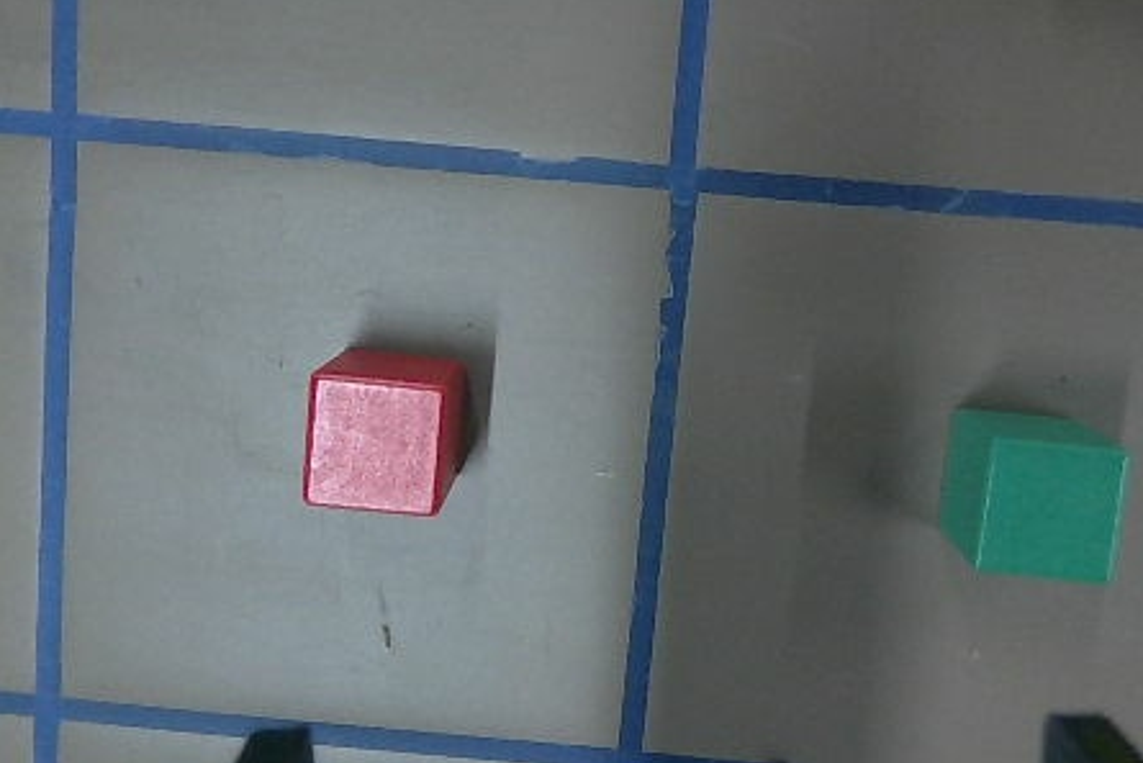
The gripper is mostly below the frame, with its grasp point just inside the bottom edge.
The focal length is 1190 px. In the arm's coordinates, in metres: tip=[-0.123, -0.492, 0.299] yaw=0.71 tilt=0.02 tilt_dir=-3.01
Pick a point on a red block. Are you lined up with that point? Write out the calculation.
Red block: pixel (383, 409)
Spot straight below the gripper: (630, 386)
Error right in the picture: about -0.087 m
Error up in the picture: about 0.002 m
Picture right, in the arm's axes = (cos(yaw), sin(yaw)) = (cos(0.71), sin(0.71)) = (0.758, 0.652)
Picture up, in the arm's axes = (-sin(yaw), cos(yaw)) = (-0.652, 0.758)
Move = error right * picture right + error up * picture up = -0.087 * (0.758, 0.652) + 0.002 * (-0.652, 0.758) = (-0.067, -0.055) m
Target = tip + move = (-0.123, -0.492) + (-0.067, -0.055) = (-0.190, -0.547) m
Length of the move = sqrt((-0.067)^2 + (-0.055)^2) = 0.087 m
Lined up (within 0.02 m)? 0.087 >= 0.02, so no
